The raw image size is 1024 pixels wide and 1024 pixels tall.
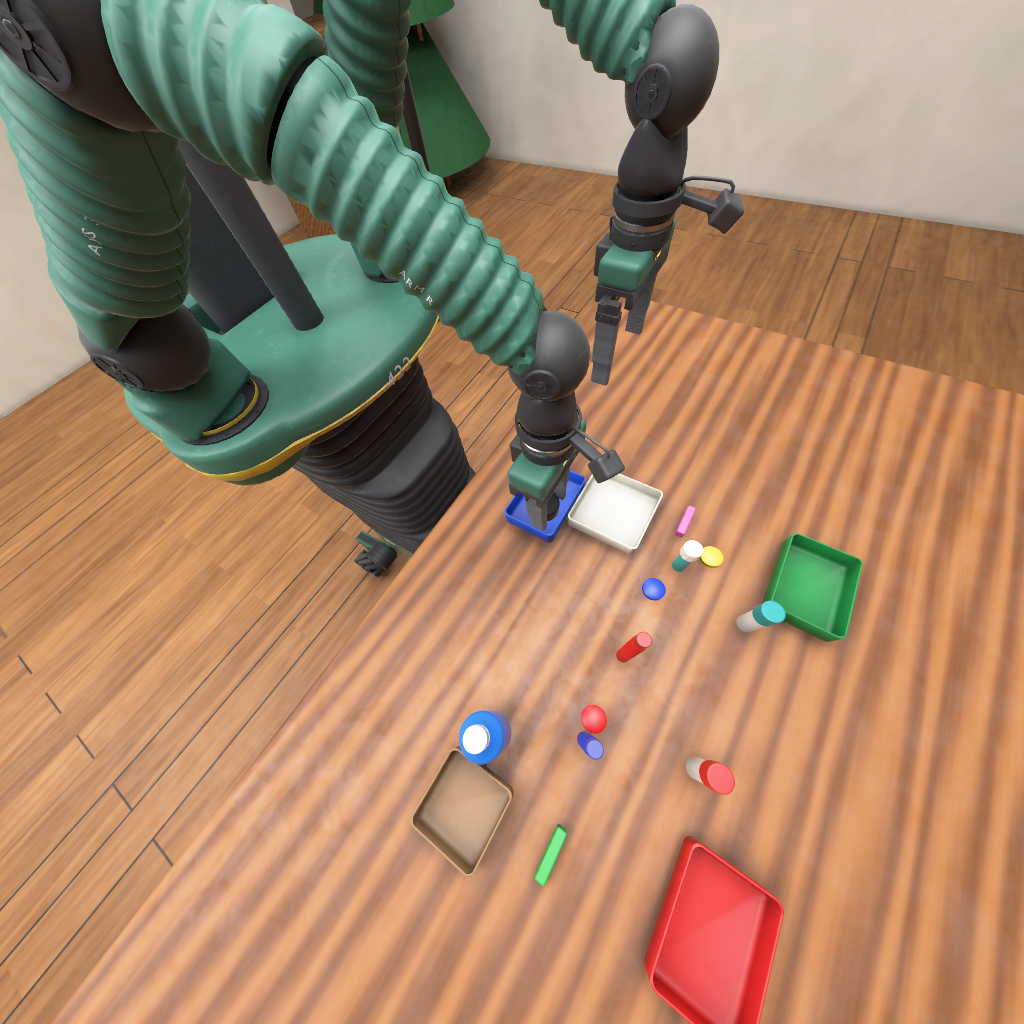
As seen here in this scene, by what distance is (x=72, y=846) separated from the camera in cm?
116.4

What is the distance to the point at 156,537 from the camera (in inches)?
67.03

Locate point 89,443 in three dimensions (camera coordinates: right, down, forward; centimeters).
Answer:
(-236.7, -38.4, 205.0)

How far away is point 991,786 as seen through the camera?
1.488 ft

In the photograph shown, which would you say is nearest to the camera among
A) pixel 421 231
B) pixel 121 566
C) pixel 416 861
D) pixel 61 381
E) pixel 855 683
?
pixel 421 231

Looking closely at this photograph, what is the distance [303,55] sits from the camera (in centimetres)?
18.5

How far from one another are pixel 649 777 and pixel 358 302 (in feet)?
2.756

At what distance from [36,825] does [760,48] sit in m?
4.894

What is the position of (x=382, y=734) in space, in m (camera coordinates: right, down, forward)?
(-0.192, 0.330, 0.543)

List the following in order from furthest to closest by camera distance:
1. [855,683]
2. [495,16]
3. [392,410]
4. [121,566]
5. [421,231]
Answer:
[495,16]
[121,566]
[392,410]
[855,683]
[421,231]

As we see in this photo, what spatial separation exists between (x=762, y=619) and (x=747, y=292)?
240.5 centimetres

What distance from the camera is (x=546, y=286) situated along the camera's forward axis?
2350 millimetres

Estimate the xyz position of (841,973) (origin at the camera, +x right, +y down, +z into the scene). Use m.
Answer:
(0.355, 0.497, 0.394)

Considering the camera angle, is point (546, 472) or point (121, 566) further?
point (121, 566)

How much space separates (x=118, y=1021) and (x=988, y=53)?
422.9 cm

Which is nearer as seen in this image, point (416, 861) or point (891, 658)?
point (416, 861)

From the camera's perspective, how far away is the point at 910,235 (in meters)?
2.249

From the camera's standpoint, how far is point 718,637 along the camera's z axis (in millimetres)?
562

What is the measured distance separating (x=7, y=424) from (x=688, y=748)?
3.780 metres

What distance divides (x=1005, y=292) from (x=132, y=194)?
3.471m

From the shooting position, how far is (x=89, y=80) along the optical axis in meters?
0.184

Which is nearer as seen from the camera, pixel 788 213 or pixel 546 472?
pixel 546 472

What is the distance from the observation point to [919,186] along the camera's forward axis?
2219mm
